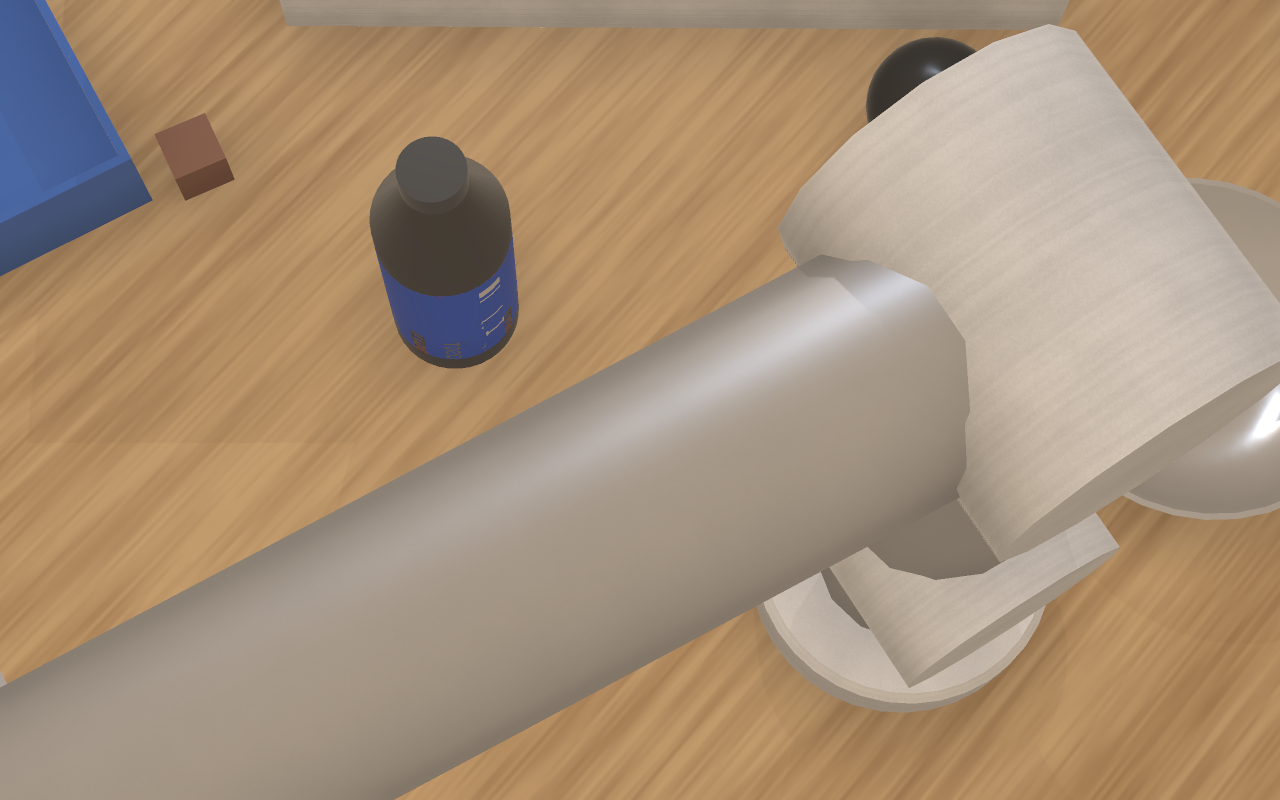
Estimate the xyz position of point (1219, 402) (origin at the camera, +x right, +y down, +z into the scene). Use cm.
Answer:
(15.6, 0.1, 55.9)

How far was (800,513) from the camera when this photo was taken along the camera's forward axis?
0.567 m

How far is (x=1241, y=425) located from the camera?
1.017 metres

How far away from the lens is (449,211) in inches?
34.63

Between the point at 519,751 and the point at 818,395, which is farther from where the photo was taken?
the point at 519,751

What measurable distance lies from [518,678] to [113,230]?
0.550m

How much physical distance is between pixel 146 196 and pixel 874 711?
1.439 feet

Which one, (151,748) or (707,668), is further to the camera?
(707,668)

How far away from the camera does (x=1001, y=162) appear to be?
561 mm

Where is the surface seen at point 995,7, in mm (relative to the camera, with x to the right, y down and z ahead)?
(182, -200, 1060)

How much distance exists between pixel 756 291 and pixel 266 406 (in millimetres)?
474

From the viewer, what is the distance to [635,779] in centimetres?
96.4

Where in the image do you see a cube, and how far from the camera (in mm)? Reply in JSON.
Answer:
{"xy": [194, 156], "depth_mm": 1022}

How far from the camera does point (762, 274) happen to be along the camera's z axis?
40.92 inches

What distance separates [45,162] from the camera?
3.428ft

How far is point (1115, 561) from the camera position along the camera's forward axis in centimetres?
100.0

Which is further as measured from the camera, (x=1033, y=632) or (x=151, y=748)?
(x=1033, y=632)

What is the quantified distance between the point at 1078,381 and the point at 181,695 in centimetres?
25.3
